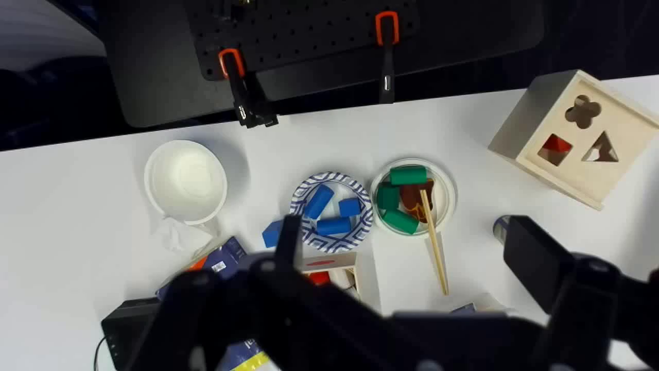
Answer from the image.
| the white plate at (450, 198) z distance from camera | 68.4 centimetres |
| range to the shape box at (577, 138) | 53.0 centimetres |
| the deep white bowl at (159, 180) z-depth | 66.5 centimetres |
